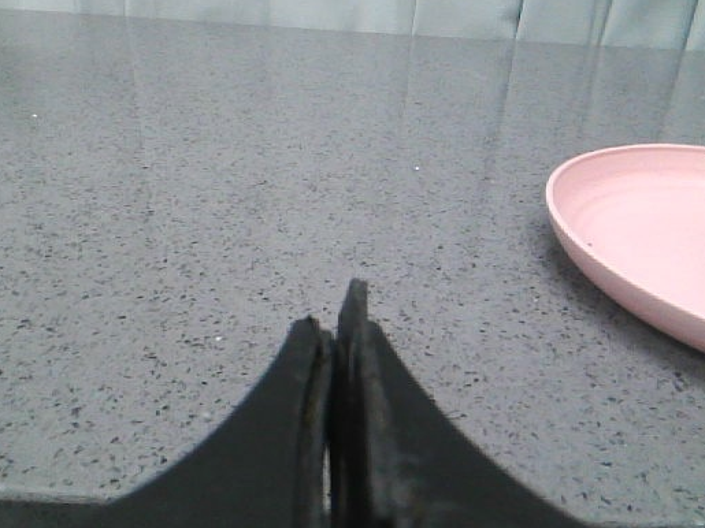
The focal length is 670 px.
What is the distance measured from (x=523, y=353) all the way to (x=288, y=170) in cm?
18.8

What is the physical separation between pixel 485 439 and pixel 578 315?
0.085 meters

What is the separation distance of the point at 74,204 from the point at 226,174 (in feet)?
0.267

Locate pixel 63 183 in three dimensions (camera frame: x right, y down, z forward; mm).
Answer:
(-151, -42, 348)

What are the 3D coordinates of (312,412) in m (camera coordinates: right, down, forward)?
(-0.006, 0.021, 0.095)

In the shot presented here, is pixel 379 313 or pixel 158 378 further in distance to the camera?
pixel 379 313

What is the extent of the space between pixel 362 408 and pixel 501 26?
2.351ft

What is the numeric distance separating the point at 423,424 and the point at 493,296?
0.201 m

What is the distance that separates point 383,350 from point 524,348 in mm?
157

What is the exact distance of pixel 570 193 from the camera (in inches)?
13.17

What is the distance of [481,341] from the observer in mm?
252

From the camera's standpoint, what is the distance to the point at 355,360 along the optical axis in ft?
0.345

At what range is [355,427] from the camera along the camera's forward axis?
9.7 cm

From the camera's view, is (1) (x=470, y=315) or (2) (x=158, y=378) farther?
(1) (x=470, y=315)

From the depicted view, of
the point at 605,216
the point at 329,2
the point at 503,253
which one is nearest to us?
the point at 503,253

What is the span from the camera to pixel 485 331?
0.844ft

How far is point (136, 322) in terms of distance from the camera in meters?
0.250

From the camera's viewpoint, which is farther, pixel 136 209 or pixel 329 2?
pixel 329 2

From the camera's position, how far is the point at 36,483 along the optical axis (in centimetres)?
18.6

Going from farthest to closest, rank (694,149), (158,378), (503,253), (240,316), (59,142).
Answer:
(59,142) → (694,149) → (503,253) → (240,316) → (158,378)

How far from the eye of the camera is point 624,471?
0.202 metres

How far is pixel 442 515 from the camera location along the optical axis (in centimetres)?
6.3

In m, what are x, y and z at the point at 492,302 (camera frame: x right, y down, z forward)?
(0.056, 0.016, 0.274)
